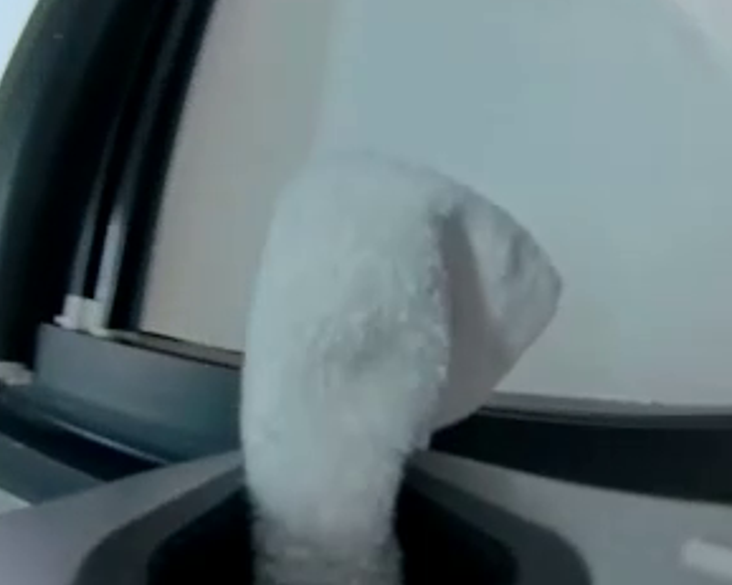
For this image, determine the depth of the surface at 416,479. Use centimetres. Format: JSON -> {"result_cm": 8.5}
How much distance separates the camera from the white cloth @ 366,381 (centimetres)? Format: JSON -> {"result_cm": 8.7}
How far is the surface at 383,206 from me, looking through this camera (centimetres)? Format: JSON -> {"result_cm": 9.6}
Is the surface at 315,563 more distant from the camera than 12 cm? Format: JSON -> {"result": false}
